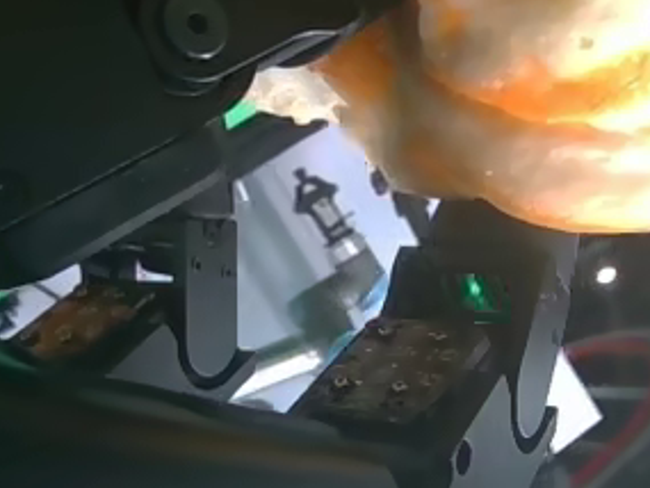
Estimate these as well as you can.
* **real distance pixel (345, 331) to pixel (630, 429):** 3.44 m.
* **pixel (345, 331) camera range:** 1.48 m.
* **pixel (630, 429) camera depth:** 4.45 m.
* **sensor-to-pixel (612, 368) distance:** 5.09 m.
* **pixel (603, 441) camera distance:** 4.50 m.
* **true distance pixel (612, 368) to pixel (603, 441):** 0.71 m.
